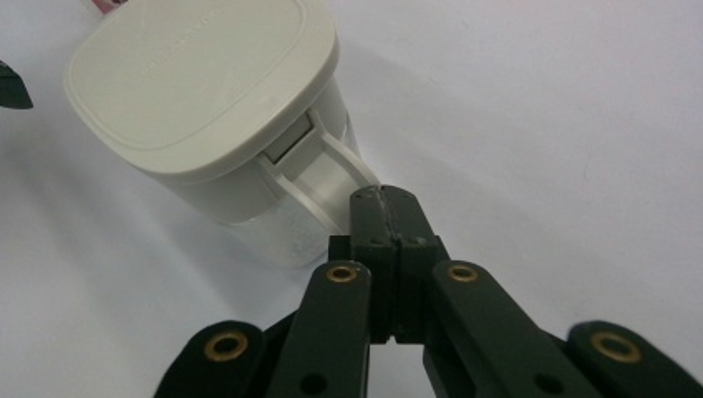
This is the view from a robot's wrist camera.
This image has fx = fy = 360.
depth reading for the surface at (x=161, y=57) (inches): 4.5
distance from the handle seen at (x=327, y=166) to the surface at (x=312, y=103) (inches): 0.8
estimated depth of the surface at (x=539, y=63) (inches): 8.7
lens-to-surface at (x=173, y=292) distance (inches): 8.0
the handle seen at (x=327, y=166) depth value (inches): 4.6
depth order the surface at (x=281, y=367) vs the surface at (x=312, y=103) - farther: surface at (x=312, y=103)
